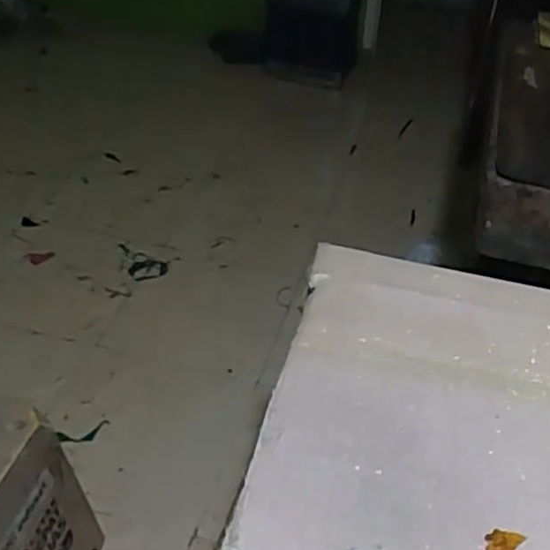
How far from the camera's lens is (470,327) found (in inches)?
30.09

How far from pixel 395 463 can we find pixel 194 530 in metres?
0.799

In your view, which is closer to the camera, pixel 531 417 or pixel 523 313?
pixel 531 417

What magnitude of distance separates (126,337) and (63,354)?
0.142 m

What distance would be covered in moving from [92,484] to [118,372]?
282 mm

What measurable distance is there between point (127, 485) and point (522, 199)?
94.3cm

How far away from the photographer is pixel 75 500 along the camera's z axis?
1.215 meters

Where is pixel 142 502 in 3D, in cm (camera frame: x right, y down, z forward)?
(-25.0, 43.8, 137.8)

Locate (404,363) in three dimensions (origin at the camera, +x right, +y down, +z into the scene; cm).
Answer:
(13.7, 9.3, 72.3)

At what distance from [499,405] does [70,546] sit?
0.821 metres

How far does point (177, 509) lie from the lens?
1.356m

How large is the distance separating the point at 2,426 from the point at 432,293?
651 millimetres

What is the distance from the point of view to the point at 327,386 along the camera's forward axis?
692 mm

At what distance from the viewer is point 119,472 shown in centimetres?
143.3

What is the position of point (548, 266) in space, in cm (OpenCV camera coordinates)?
(34.9, -1.1, 85.7)

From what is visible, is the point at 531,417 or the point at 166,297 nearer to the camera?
the point at 531,417

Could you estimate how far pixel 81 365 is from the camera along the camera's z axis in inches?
64.44

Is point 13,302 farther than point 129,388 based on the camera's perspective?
Yes

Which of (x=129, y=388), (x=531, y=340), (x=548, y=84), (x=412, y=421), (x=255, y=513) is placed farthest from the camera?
(x=129, y=388)

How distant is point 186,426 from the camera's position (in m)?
1.512

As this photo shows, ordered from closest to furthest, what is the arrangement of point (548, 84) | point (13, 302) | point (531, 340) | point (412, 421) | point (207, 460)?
1. point (412, 421)
2. point (531, 340)
3. point (548, 84)
4. point (207, 460)
5. point (13, 302)

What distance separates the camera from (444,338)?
750 millimetres

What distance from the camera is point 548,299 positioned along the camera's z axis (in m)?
0.787
